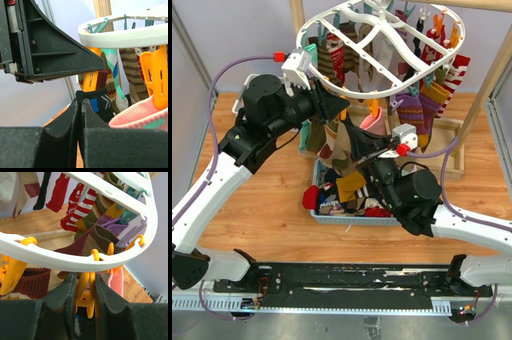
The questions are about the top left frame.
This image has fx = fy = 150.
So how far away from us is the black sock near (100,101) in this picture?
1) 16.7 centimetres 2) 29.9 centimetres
1) 16.7 centimetres
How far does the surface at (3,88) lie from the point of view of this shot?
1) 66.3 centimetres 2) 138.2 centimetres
1) 66.3 centimetres
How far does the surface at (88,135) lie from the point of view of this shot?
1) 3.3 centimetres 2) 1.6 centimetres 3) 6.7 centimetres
1) 3.3 centimetres
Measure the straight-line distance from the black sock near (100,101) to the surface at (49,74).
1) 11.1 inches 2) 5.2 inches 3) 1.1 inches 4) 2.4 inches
4) 2.4 inches
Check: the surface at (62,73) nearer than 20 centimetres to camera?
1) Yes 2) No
1) Yes
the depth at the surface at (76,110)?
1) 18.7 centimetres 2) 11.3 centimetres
2) 11.3 centimetres
